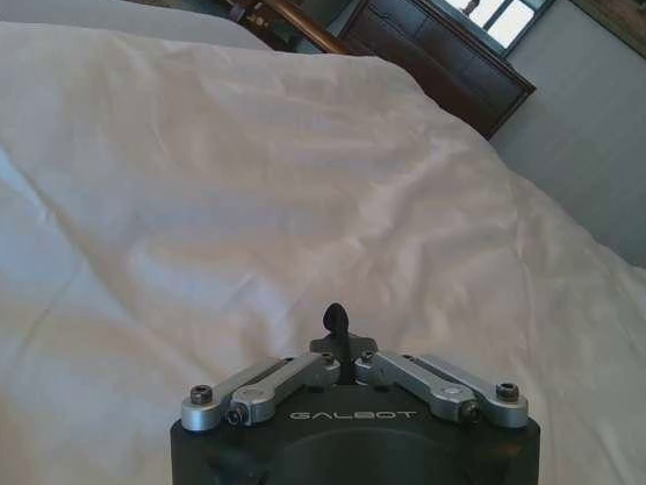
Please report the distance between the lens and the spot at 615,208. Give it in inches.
Roughly 123.5 inches

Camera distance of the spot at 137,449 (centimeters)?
Roughly 16.7 centimeters

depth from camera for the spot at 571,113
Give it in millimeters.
Roughly 3016 millimeters

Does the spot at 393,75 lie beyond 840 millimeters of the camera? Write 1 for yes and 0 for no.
1

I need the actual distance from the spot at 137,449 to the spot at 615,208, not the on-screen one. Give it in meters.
Roughly 3.622 meters

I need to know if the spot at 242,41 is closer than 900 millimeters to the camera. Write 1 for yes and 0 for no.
0

